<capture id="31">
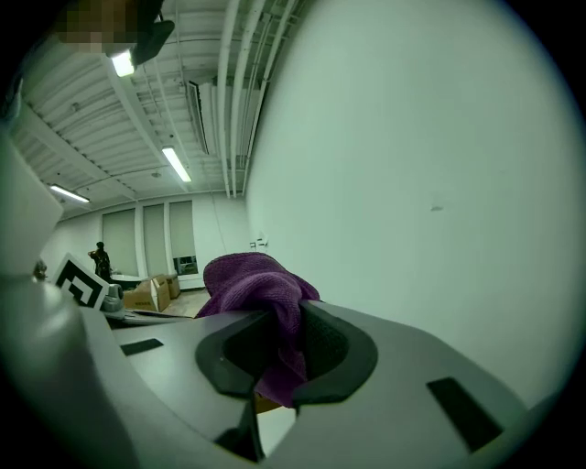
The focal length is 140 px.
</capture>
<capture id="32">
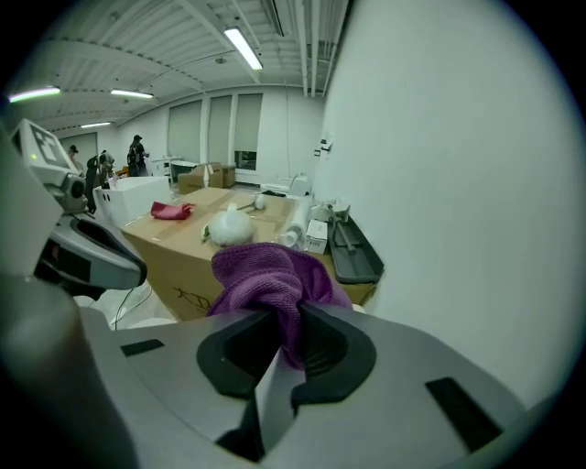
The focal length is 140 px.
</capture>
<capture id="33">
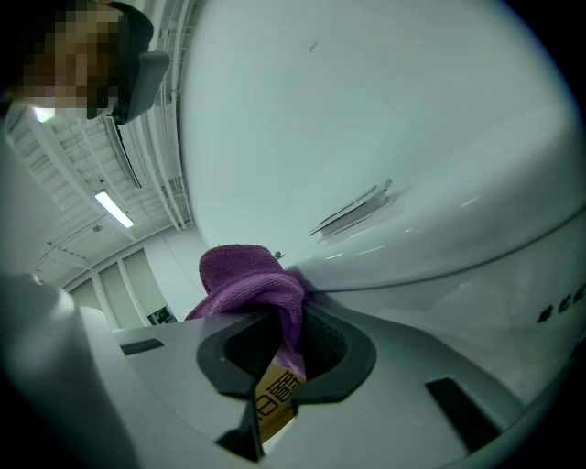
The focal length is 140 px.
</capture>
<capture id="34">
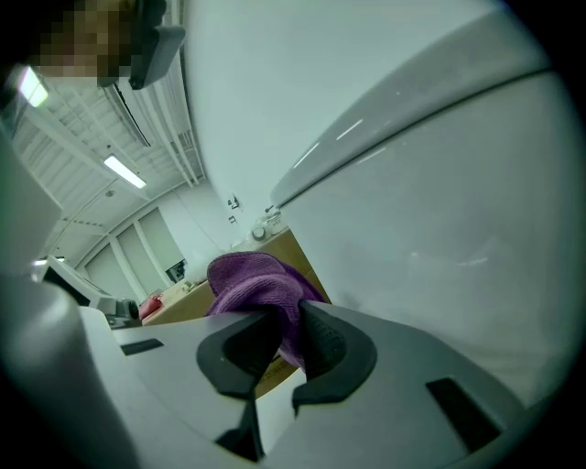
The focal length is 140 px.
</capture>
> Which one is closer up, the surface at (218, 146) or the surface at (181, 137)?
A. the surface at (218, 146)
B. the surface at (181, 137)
A
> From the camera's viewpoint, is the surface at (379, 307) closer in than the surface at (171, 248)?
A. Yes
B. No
A
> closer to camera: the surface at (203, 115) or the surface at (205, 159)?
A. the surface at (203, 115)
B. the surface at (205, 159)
A
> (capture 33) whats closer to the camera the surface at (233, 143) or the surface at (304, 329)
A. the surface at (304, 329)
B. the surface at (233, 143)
A
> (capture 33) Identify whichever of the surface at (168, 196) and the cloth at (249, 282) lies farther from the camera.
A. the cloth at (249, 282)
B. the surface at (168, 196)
B
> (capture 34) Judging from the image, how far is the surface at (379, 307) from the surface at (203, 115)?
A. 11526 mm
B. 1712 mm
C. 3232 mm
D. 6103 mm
B
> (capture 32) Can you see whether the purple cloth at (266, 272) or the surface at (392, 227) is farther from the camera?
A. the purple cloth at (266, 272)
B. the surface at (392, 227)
B
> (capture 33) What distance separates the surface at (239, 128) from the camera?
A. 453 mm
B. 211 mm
A
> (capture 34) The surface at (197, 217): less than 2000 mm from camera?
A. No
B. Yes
A
